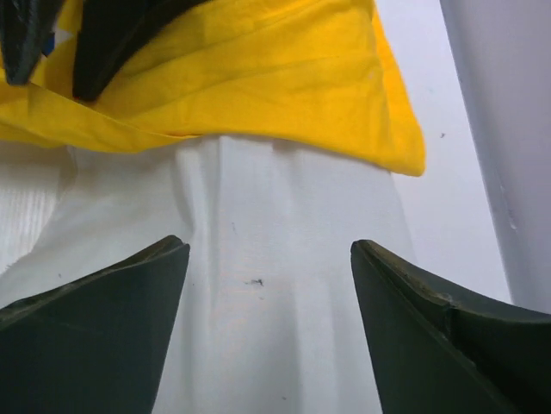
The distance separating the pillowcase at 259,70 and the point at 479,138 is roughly 508 millimeters.
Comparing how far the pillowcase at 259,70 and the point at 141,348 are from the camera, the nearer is the point at 141,348.
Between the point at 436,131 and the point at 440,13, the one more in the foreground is the point at 436,131.
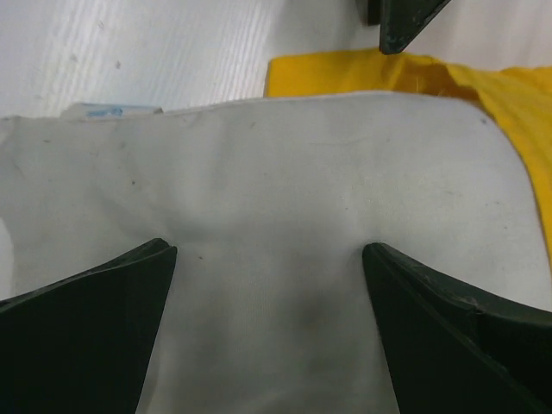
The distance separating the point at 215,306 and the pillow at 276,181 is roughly 59 millimeters.
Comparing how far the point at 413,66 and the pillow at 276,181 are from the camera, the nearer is the pillow at 276,181.
